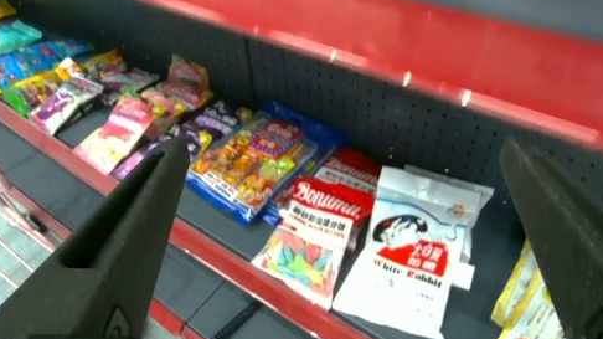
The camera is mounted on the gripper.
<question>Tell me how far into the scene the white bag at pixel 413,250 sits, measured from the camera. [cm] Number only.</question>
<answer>53.6</answer>
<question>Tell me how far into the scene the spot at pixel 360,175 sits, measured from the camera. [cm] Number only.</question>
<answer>66.2</answer>
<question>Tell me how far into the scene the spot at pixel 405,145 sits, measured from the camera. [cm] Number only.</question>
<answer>67.5</answer>
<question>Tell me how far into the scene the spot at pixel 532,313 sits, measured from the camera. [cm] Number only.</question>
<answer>48.9</answer>
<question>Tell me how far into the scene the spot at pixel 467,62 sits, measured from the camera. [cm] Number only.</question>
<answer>19.3</answer>
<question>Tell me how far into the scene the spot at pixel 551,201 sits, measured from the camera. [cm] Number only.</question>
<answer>9.8</answer>
